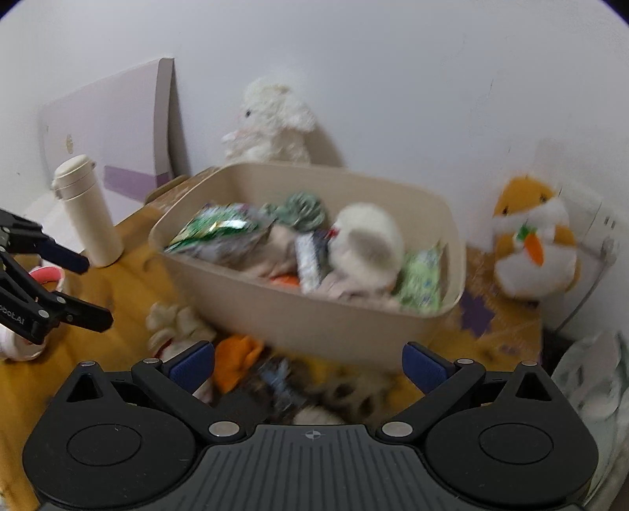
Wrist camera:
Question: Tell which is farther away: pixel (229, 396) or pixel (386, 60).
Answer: pixel (386, 60)

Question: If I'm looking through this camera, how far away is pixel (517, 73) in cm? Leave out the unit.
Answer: 25.4

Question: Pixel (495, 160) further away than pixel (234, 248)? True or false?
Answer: True

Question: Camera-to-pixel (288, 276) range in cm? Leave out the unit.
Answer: 32.1

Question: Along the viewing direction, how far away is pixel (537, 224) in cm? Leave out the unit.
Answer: 29.5

